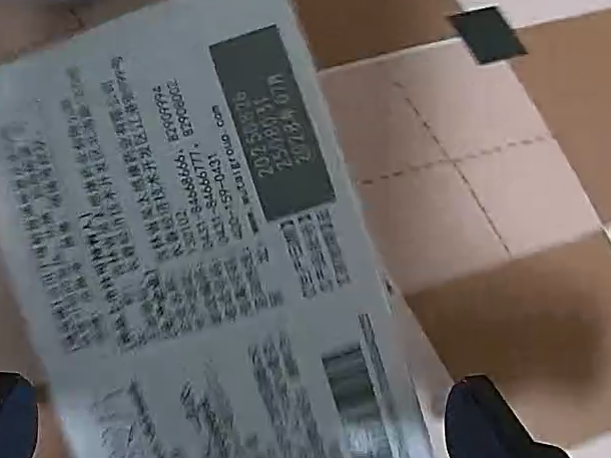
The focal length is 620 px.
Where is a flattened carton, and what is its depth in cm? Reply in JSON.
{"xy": [205, 300], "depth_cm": 11.8}
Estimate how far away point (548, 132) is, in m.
0.123
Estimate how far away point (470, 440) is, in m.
0.094
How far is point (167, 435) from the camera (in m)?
0.119
